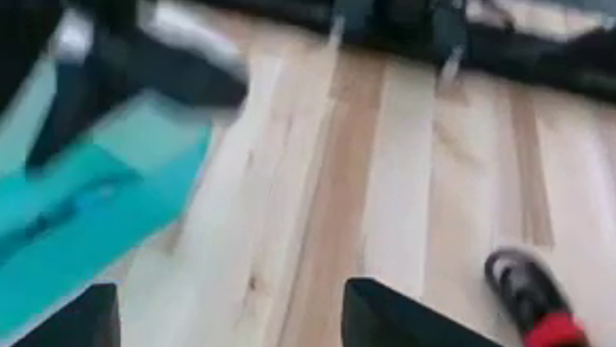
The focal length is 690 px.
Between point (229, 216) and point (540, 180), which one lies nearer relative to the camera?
point (229, 216)

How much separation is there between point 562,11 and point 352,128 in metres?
0.365

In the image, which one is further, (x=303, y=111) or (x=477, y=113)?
(x=477, y=113)

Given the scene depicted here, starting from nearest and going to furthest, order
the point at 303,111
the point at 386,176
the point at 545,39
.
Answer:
the point at 386,176 → the point at 303,111 → the point at 545,39

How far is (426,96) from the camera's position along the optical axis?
0.630 m

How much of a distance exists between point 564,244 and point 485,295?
0.299 ft

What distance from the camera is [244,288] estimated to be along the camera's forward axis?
16.26 inches

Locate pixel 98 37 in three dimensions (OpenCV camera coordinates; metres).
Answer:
(-0.091, -0.059, 0.287)

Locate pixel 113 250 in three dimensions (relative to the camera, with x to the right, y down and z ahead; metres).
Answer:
(-0.114, 0.045, 0.388)

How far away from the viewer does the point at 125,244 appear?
39.9cm

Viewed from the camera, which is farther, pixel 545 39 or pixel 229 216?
pixel 545 39

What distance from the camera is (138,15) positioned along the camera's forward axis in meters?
0.293

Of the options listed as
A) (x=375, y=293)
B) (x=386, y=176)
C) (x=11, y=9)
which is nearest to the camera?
(x=375, y=293)

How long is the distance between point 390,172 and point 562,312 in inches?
6.23

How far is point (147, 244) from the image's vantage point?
1.376 feet

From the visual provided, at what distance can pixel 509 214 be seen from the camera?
20.82 inches

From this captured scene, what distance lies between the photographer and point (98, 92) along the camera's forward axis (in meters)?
0.291

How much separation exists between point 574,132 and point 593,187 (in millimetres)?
72

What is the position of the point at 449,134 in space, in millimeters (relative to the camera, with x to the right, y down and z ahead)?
(110, -31, 590)

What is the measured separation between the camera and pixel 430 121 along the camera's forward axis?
601mm

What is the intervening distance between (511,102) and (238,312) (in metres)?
0.361

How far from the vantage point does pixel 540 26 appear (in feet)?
2.517

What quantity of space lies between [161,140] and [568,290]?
0.280 metres
